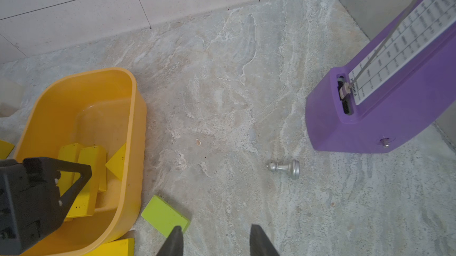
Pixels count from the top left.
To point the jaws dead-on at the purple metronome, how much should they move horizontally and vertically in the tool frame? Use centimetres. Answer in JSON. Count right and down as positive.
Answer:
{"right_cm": 16.0, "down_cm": -3.5}
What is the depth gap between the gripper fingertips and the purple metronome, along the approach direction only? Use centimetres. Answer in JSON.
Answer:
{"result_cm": 10.6}
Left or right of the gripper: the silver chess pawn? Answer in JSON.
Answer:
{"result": "right"}
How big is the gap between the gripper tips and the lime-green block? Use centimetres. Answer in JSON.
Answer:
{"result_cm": 16.4}
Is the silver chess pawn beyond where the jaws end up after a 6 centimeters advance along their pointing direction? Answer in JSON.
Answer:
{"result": true}
